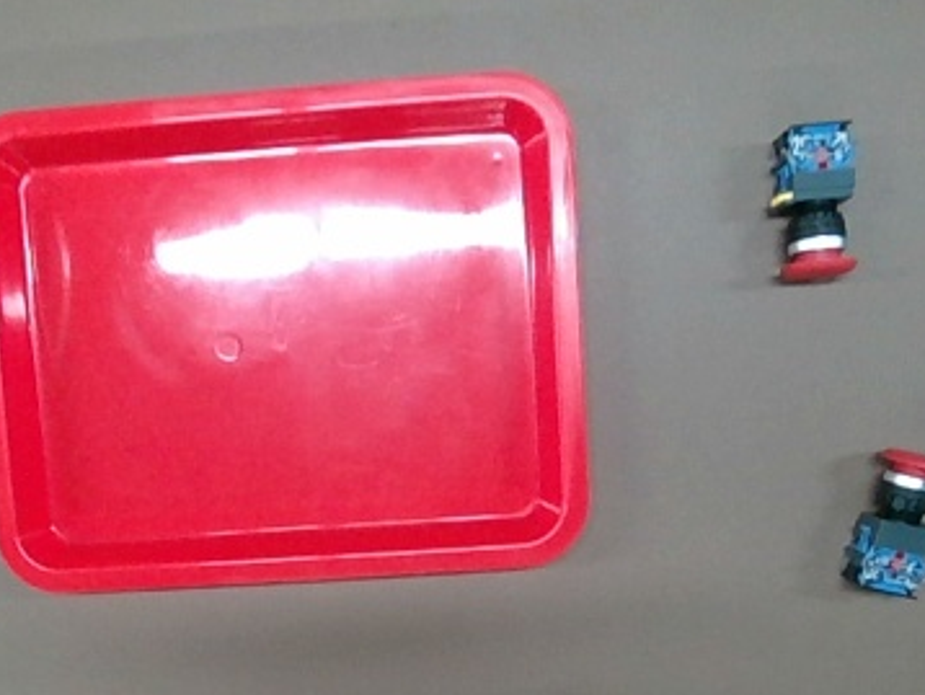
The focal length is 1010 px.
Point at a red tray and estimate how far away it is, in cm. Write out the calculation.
Pixel: (275, 319)
Opposite edges: (261, 93), (289, 578)
Size in the image = √((289 − 261)² + (578 − 93)²) = 486 px
Actual size ≈ 25.9 cm
Distance from the camera = focal length × actual size / size in the image = 1010 × 25.9 / 486 = 53.8 cm
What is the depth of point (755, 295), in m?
0.56
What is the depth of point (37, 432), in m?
0.57
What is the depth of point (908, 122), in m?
0.54
